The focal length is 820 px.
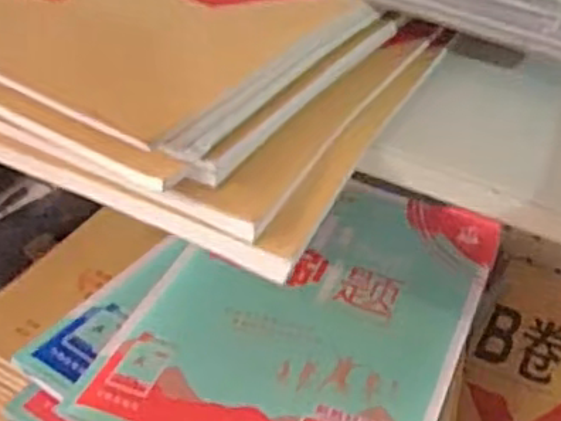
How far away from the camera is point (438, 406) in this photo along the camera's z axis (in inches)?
18.88

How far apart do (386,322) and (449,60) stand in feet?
0.664

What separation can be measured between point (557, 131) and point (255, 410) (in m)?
0.236

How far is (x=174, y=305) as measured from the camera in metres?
0.543

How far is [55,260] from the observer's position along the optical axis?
617 millimetres

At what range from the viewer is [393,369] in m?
0.508

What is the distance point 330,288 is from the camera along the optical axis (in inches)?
22.31

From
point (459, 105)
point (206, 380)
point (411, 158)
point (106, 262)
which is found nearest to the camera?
point (411, 158)

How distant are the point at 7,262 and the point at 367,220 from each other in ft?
0.906

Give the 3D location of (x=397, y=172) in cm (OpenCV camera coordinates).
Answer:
(4.8, -1.5, 33.2)

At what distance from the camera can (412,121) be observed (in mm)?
362

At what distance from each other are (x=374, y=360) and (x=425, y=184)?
214 millimetres

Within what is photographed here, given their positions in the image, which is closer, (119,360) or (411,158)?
(411,158)

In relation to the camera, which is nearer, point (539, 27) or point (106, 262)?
point (539, 27)

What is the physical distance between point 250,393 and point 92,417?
0.302 ft

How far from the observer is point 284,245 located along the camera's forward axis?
11.83 inches

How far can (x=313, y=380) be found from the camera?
1.636 feet

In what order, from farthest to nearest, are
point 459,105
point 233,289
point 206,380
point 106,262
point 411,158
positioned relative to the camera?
point 106,262 → point 233,289 → point 206,380 → point 459,105 → point 411,158

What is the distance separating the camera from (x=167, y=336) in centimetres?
51.8

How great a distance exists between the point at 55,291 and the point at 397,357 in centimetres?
25.2

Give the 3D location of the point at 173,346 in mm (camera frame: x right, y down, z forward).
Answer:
(-67, 85, 511)

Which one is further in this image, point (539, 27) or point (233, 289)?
point (233, 289)

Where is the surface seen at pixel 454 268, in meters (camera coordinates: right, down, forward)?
(0.125, 0.042, 0.586)
